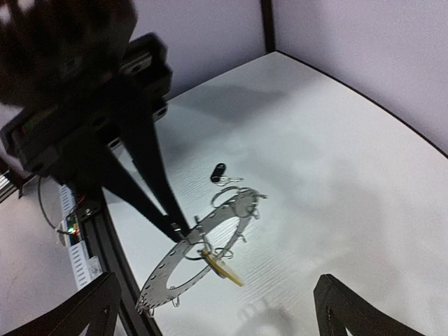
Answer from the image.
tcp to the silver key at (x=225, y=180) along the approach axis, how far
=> Approx. 14.2 in.
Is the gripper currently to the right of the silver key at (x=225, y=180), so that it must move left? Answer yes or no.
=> No.
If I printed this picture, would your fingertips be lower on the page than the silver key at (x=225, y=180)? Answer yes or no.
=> Yes.
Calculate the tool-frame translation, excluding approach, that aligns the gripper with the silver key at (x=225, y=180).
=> 0.5 in to the right, 5.6 in down.
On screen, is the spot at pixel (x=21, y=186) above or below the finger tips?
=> Above.
